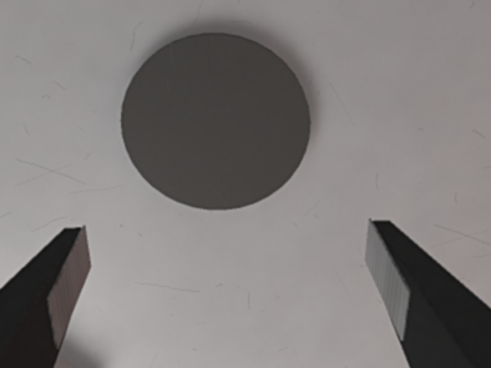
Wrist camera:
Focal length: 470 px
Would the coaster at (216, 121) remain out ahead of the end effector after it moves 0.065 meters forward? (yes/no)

yes

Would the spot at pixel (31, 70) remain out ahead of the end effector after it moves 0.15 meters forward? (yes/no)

no

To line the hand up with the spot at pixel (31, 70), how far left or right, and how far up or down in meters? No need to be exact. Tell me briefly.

Move the gripper 0.10 meters to the left and 0.03 meters up.

